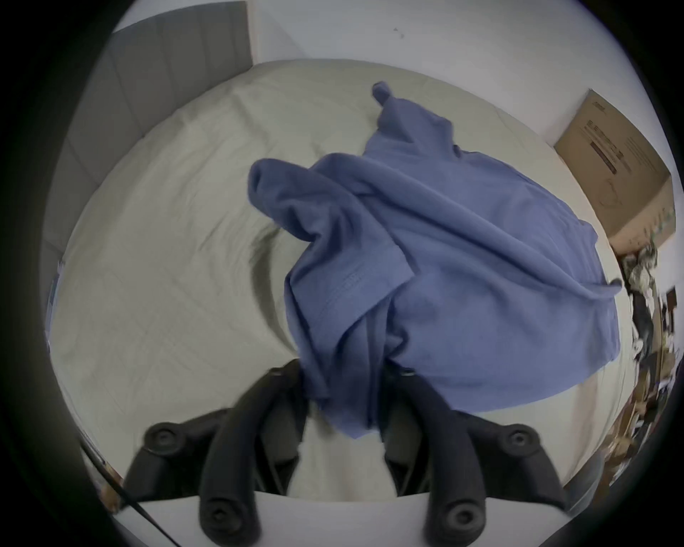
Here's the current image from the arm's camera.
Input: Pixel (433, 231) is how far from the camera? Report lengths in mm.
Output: 156 mm
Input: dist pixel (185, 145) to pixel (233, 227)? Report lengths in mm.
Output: 213 mm
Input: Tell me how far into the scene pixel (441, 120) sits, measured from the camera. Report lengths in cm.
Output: 23.1 cm
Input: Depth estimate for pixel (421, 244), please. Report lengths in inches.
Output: 6.0 in
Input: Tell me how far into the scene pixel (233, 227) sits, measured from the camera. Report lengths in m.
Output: 0.146 m
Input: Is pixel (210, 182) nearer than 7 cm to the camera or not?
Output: no
